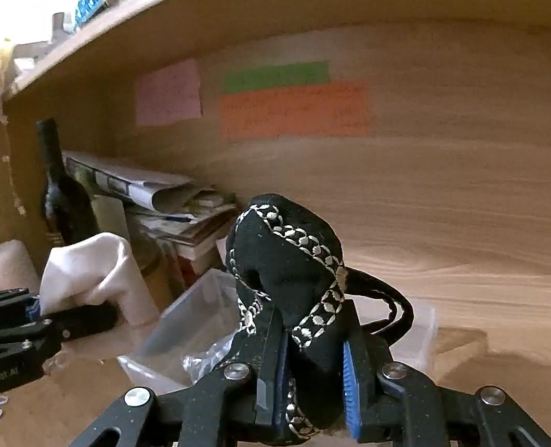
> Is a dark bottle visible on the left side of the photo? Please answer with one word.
Yes
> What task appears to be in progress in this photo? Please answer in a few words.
Handling a dark fabric item over a bin
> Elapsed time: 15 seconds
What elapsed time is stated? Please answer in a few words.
15 seconds
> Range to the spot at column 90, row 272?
Roughly 6.5 in.
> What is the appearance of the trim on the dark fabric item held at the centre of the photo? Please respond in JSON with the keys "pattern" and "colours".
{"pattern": "chain-like bands of repeated light shapes", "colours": ["black", "white"]}
